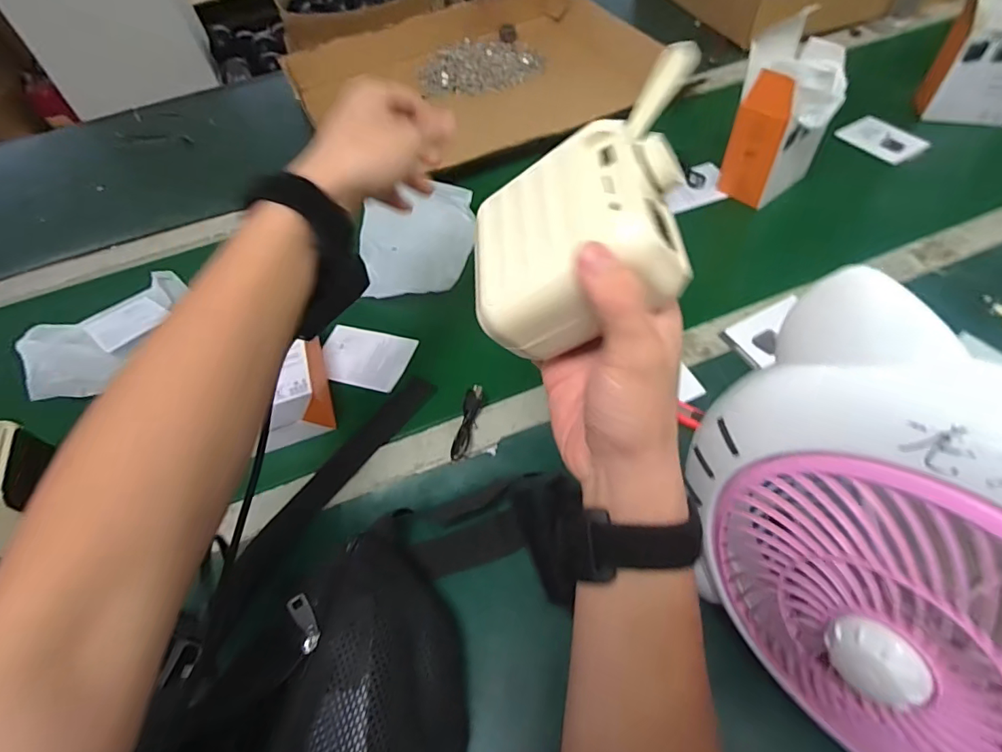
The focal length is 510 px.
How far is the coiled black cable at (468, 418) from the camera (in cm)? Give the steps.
Edge pixels: (477, 384), (457, 461)
Real size ≈ 7.2 cm
Size in the image = √((477 - 457)² + (461 - 384)²) = 80 px
Distance = focal length · real size / size in the image = 510 · 7.2 / 80 = 45.9 cm
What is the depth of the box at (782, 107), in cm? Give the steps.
Edge pixels: (811, 6), (761, 207)
Real size ≈ 23.7 cm
Size in the image = √((811 - 761)² + (207 - 6)²) = 207 px
Distance = focal length · real size / size in the image = 510 · 23.7 / 207 = 58.4 cm
